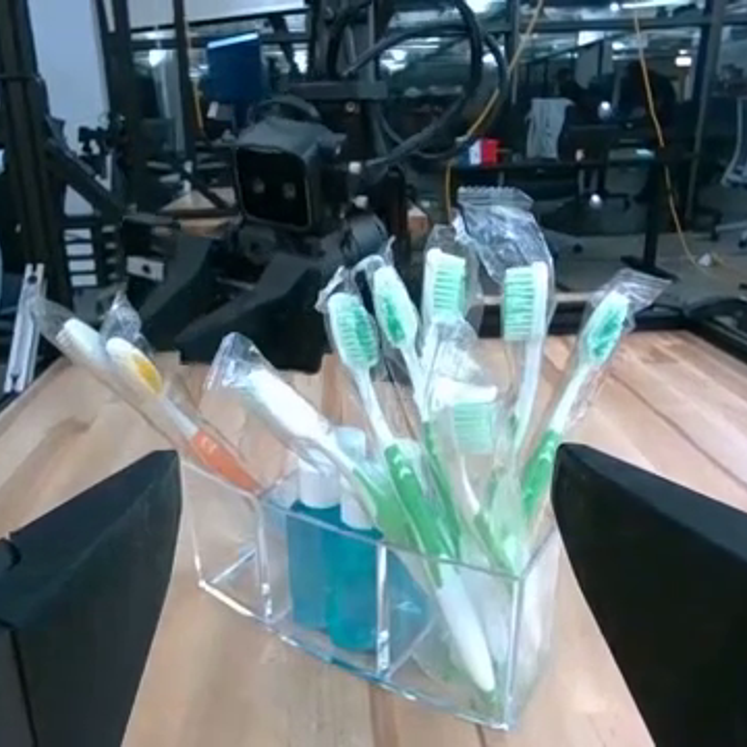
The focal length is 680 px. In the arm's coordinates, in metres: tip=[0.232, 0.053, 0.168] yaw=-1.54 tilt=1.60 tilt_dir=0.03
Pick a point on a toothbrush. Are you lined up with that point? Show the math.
Toothbrush: at (526, 283)
Where the gripper would land, going straight down: below the image
Offset right in the image ≈ 0.063 m
Offset up in the image ≈ 0.142 m
Image right, in the arm's axes = (cos(yaw), sin(yaw)) = (cos(-1.54), sin(-1.54)) = (0.031, -1.000)
Image up, in the arm's axes = (-sin(yaw), cos(yaw)) = (1.000, 0.031)
Move = offset right × image right + offset up × image up = 0.063 × (0.031, -1.000) + 0.142 × (1.000, 0.031) = (0.144, -0.059) m
Target = tip + move = (0.232, 0.053) + (0.144, -0.059) = (0.376, -0.006) m
Length of the move = √(0.144² + (-0.059)²) = 0.156 m
Lined up (within 0.02 m)? 0.156 ≥ 0.02, so no
